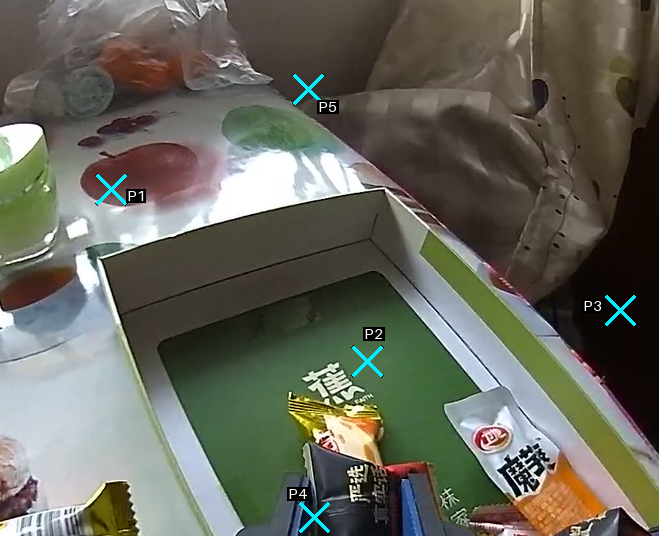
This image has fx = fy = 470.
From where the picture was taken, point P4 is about 100 millimeters away.
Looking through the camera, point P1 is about 278 millimeters away.
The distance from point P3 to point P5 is 647 millimeters.
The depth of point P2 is 199 millimeters.
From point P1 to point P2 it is 200 millimeters.
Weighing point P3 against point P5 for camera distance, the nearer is point P5.
